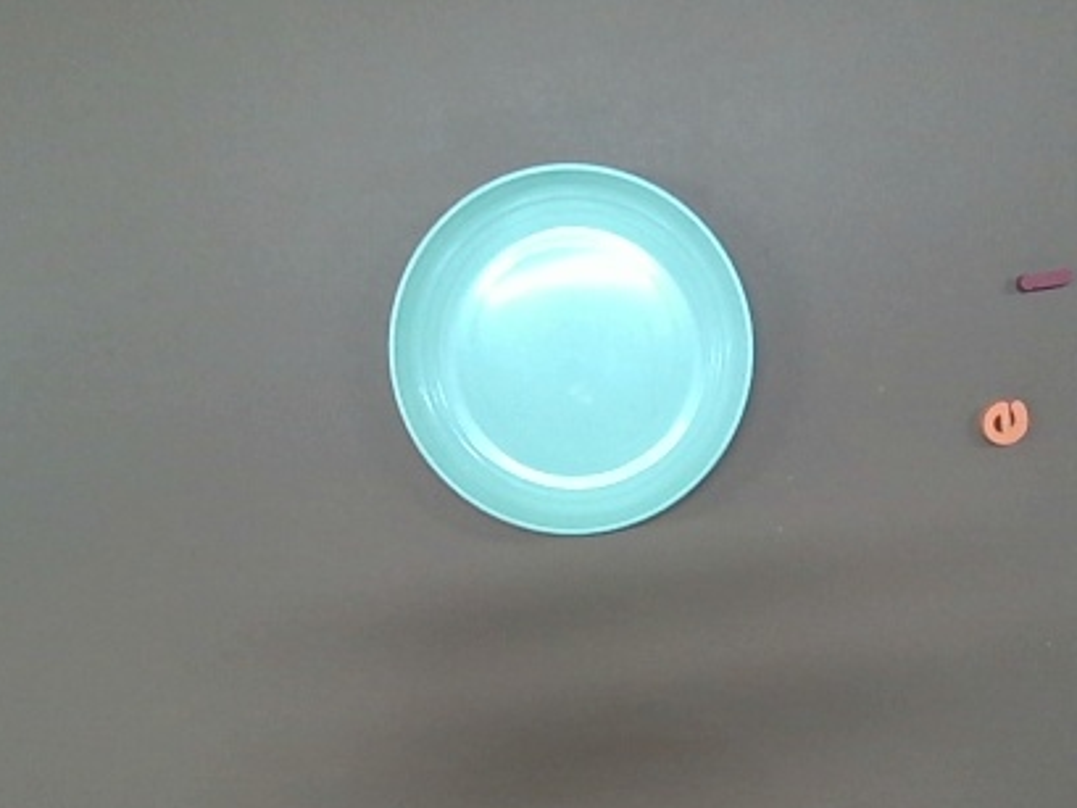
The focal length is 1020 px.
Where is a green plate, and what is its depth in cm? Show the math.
Location: (572, 317)
Edge pixels: (571, 167), (571, 532)
Span in the image = 532 − 167 = 365 px
Real span ≈ 19.7 cm
Depth = focal length × real span / span in the image = 1020 × 19.7 / 365 = 55.1 cm
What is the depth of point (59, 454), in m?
0.590
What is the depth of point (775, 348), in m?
0.578
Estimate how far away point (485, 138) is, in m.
0.554
